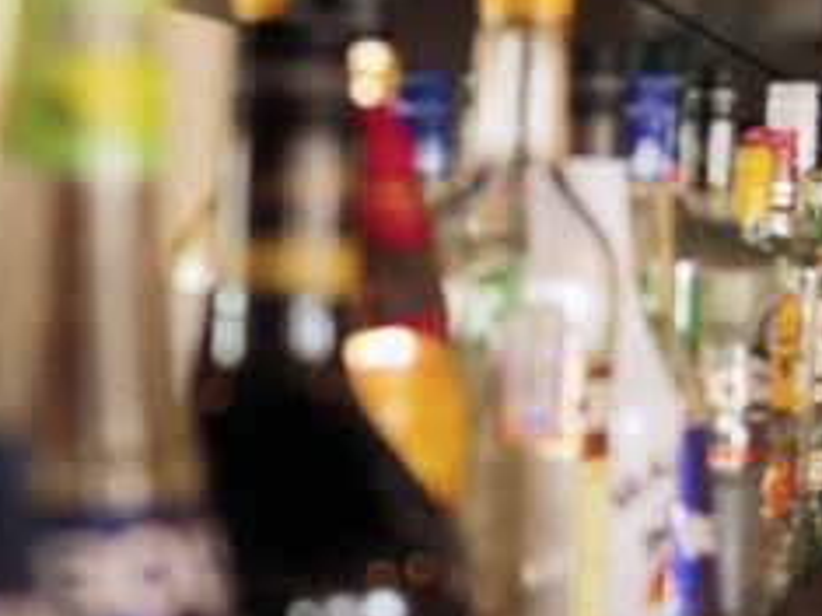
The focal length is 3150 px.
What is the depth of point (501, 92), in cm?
120.0
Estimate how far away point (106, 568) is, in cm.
87.6
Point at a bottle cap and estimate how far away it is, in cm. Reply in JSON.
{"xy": [652, 124], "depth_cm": 127.5}
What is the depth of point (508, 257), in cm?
120.1
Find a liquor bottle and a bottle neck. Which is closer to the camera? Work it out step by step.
Liquor bottle: pixel (687, 397), depth: about 134.4 cm
Bottle neck: pixel (292, 225), depth: about 96.3 cm
Compare the depths: 96.3 < 134.4
Answer: bottle neck
